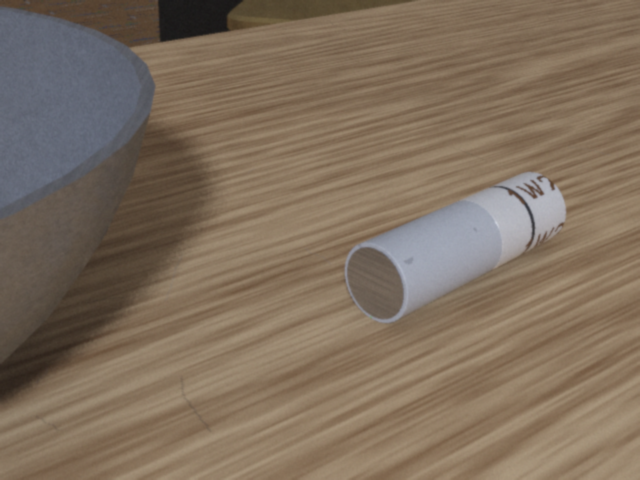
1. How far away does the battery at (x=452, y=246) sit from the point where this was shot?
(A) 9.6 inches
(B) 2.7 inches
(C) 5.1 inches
A
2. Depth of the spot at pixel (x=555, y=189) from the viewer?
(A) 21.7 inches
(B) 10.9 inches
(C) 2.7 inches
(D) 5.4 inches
B
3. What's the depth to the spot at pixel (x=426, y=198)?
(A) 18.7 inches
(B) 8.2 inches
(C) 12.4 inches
C
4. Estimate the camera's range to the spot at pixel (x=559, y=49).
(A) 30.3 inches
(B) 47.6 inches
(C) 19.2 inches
C
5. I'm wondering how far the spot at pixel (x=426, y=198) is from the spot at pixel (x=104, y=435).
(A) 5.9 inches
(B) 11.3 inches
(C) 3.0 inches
A
